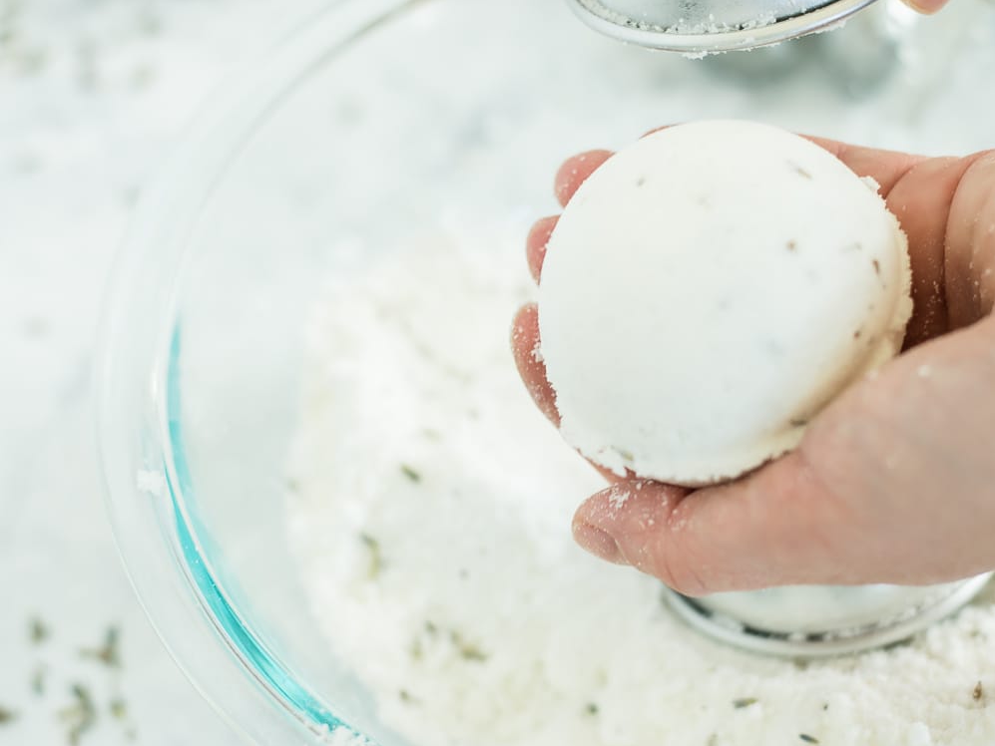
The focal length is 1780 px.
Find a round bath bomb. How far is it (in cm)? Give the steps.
Location: (717, 300)
Edge pixels: (563, 426), (860, 179)
Apparent size = sqrt((860 - 563)^2 + (426 - 179)^2) = 386 px
Physical size: about 6.5 cm
Depth = focal length * physical size / apparent size = 1780 * 6.5 / 386 = 30.0 cm
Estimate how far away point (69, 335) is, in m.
0.428
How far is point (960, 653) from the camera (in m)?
0.336
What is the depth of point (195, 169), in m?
0.390
